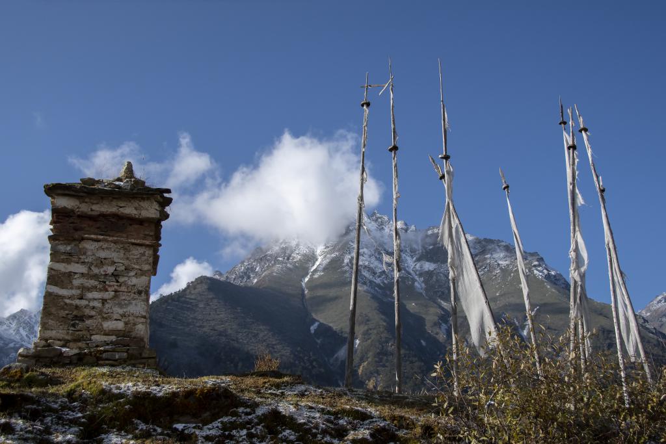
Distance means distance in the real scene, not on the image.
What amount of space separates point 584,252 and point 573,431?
9.23m

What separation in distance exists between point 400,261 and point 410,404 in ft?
25.5

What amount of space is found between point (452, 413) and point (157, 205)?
8.47 m

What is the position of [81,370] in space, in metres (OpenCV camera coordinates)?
(-4.90, 2.90, 11.52)

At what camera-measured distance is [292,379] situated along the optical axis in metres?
12.5

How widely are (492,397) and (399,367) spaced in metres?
9.17

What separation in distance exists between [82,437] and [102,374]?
2.96m

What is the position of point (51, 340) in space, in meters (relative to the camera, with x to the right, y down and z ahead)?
(-5.99, 2.53, 12.59)

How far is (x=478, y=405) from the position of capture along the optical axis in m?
7.99

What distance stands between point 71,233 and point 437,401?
359 inches

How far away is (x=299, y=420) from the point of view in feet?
30.9

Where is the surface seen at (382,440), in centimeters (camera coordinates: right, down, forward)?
(76, 337, 911)

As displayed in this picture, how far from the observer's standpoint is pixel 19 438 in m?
7.48

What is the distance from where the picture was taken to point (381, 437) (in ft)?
30.1

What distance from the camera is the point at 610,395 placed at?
8398 millimetres

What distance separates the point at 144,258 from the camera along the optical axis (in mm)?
13656

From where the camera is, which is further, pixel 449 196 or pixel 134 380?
pixel 449 196

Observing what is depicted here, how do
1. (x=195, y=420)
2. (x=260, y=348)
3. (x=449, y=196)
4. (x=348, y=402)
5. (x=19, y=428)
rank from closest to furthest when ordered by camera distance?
1. (x=19, y=428)
2. (x=195, y=420)
3. (x=348, y=402)
4. (x=449, y=196)
5. (x=260, y=348)

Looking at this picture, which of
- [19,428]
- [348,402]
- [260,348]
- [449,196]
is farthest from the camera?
[260,348]

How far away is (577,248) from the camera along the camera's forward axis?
16188 mm

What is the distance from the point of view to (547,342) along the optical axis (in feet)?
27.9

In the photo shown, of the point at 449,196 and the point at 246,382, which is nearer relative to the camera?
the point at 246,382

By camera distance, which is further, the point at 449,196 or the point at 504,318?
the point at 449,196
